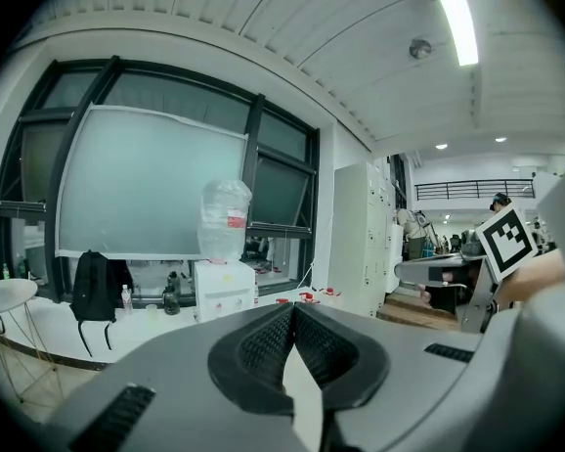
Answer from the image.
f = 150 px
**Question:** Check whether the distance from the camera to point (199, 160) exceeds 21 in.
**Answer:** yes

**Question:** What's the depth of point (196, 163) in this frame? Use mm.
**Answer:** 1173

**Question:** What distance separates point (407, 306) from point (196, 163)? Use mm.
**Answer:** 3021

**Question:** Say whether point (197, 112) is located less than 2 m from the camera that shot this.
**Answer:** yes

